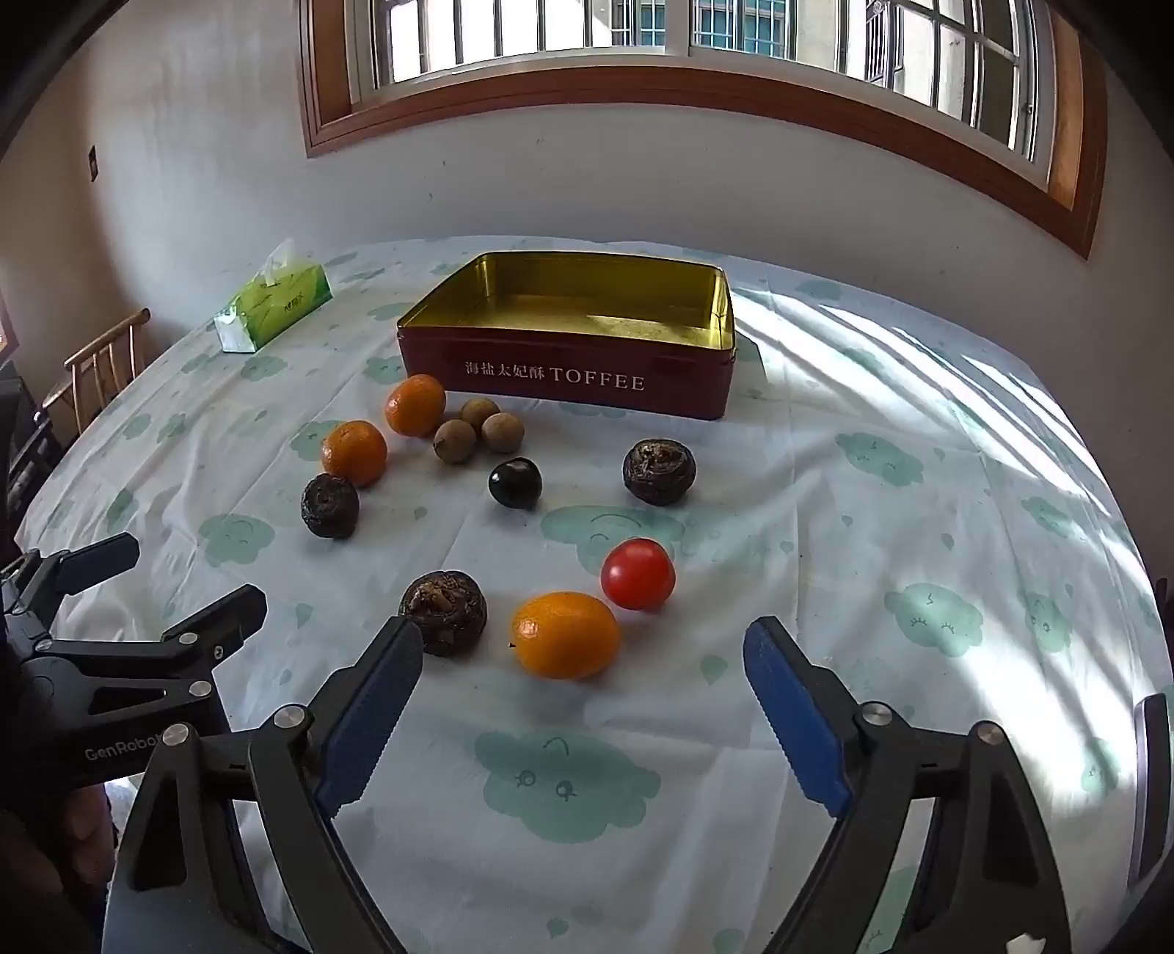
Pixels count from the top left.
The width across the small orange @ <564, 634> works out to 1.6 inches.
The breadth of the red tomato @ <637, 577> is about 1.2 inches.
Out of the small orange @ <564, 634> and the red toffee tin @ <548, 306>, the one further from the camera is the red toffee tin.
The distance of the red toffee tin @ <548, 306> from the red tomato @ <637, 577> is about 12.6 inches.
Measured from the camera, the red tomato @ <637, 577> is 7.0 inches away.
